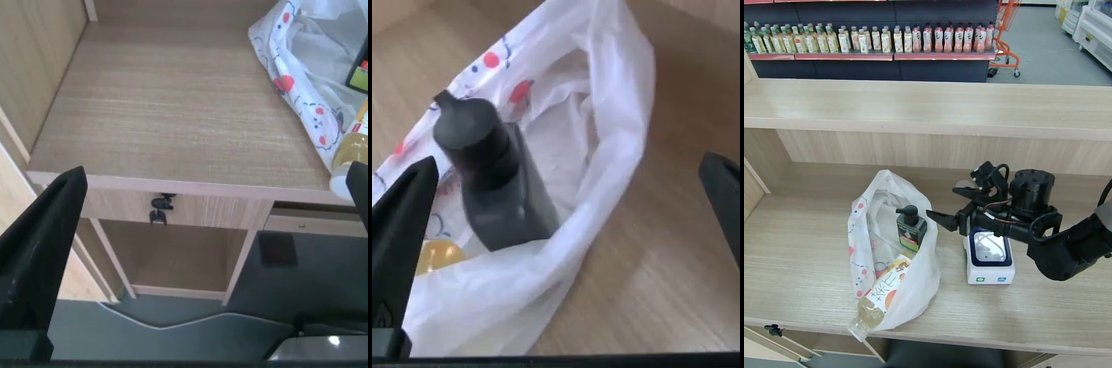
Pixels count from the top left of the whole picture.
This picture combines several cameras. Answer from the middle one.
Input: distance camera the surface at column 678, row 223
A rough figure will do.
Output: It's roughly 25 centimeters from the lens.
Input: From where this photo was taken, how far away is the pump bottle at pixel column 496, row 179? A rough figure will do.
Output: About 17 centimeters from the camera.
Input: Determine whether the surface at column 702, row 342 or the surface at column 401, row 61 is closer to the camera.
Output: The surface at column 702, row 342 sits closer.
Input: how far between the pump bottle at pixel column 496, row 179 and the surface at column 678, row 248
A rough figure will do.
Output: They're about 14 centimeters apart.
